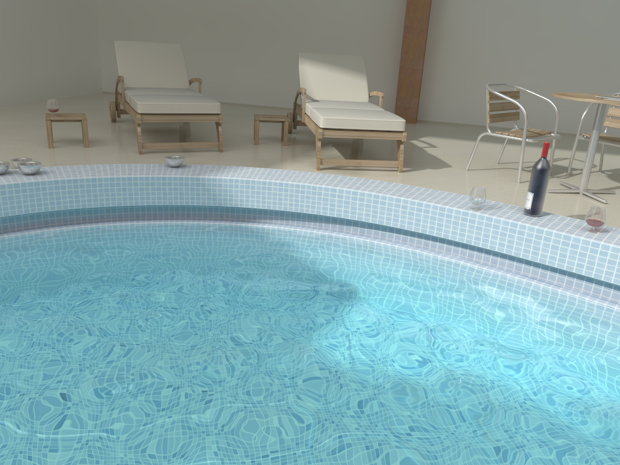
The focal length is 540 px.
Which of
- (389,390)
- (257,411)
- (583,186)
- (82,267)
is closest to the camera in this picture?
(257,411)

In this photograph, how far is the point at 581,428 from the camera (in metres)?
1.91

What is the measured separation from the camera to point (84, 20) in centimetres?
793

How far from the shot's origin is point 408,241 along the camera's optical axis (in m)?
3.58

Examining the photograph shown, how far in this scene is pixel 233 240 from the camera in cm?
346

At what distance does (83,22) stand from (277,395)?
768cm

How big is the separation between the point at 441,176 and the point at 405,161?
1.86 ft

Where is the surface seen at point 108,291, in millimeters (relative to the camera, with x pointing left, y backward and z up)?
(1010, -2695, -296)

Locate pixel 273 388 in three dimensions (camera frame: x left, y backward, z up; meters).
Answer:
(0.14, -2.03, -0.59)

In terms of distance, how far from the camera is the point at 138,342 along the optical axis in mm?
2273

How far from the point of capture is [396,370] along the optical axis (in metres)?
2.19

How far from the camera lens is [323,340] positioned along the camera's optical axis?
2.37m

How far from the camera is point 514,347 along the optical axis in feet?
7.91

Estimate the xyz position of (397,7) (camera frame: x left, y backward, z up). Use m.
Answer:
(-1.17, -7.16, 3.00)

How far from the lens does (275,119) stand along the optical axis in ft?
16.9

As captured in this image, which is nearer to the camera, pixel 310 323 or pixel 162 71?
pixel 310 323

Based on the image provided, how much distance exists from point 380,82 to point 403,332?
224 inches

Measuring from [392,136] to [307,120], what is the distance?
0.92 metres

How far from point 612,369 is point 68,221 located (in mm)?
3229

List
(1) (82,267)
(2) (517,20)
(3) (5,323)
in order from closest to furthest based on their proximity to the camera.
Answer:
(3) (5,323) → (1) (82,267) → (2) (517,20)

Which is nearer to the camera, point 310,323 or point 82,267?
point 310,323

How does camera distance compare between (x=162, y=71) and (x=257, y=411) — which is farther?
(x=162, y=71)

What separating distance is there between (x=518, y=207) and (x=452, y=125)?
4.25m
